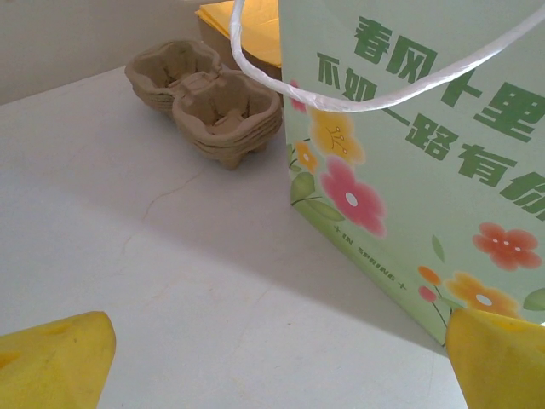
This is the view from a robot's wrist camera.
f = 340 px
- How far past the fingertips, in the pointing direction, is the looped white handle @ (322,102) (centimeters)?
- 3.1 cm forward.
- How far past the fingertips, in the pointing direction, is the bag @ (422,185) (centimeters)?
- 9.8 cm forward.
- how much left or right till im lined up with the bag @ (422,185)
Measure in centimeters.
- 7.9 cm to the right, roughly.
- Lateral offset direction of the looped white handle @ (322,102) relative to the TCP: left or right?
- Going by the photo, right.
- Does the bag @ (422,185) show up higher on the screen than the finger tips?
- Yes.
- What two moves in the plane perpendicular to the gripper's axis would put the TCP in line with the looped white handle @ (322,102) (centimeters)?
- Go 1.3 cm to the right and 5.6 cm up.
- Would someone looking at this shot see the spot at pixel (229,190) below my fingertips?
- No.
